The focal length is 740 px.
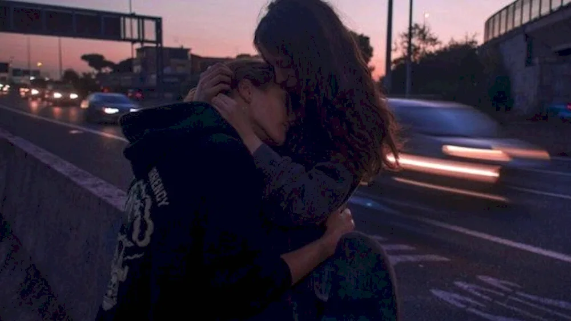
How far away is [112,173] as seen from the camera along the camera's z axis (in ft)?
49.7

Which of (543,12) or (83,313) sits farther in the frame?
(543,12)

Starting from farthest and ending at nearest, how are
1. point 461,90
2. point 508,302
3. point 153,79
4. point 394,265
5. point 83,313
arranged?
point 153,79 > point 461,90 > point 394,265 > point 508,302 > point 83,313

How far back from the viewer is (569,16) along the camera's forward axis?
103 ft

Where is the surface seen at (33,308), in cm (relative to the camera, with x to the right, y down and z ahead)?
(-147, 86, 430)

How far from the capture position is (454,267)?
718cm

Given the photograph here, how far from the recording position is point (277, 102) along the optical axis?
1778 mm

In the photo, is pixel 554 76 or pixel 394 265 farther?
pixel 554 76

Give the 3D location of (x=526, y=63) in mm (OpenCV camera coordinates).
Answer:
(12345, -4979, 37969)

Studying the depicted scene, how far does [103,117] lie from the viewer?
31875 mm

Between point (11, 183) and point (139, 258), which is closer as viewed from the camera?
point (139, 258)

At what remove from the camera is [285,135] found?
5.96ft

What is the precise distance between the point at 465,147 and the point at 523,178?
1.07 meters

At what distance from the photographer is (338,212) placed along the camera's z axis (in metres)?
1.80

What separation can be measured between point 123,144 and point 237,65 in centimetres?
2068

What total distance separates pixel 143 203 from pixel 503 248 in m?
7.04

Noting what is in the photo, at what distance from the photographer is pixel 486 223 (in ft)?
31.3

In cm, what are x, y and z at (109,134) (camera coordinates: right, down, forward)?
(-626, -94, 2638)

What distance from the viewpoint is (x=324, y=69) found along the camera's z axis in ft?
5.79

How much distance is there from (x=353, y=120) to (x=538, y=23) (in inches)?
1433

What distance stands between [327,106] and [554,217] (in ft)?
30.2

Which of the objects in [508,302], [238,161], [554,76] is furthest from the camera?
[554,76]

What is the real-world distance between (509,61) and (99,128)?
79.4ft
